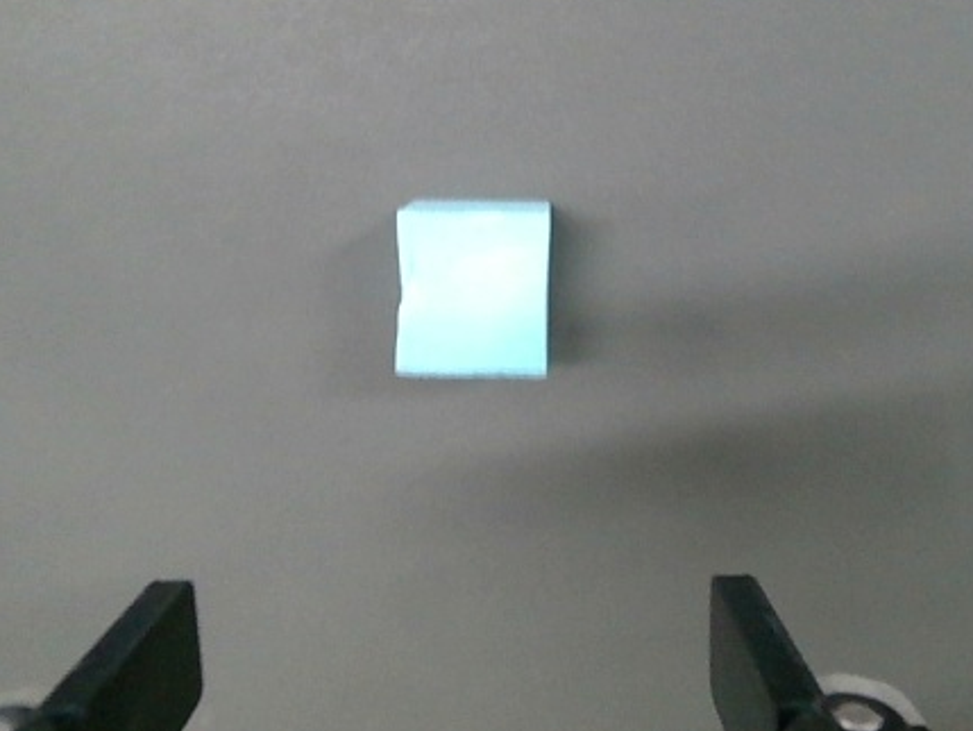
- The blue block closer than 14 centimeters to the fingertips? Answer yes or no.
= No
